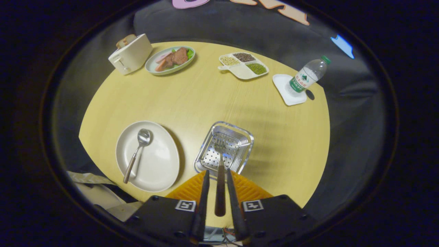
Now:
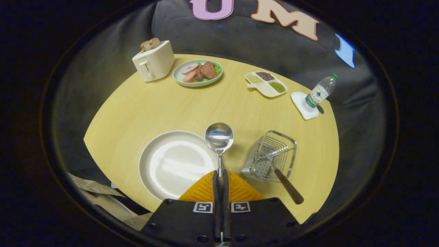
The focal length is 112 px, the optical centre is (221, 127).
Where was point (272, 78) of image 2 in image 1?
[252, 59]
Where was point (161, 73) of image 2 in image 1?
[136, 65]
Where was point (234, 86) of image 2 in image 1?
[205, 70]
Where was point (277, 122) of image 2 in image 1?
[250, 108]
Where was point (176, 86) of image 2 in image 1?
[149, 76]
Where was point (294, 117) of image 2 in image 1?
[273, 102]
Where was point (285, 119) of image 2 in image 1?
[261, 104]
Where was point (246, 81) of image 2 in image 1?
[220, 64]
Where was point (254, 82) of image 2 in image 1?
[228, 64]
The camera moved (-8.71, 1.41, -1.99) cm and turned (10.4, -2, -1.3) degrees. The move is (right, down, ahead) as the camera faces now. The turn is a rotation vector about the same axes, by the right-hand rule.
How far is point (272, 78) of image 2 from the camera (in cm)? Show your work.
Match in image 1: (252, 59)
Lens distortion: too large to triangulate
Estimated depth ≈ 42.4 cm
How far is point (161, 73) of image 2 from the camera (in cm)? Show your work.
Match in image 1: (136, 65)
Lens distortion: too large to triangulate
Estimated depth ≈ 37.9 cm
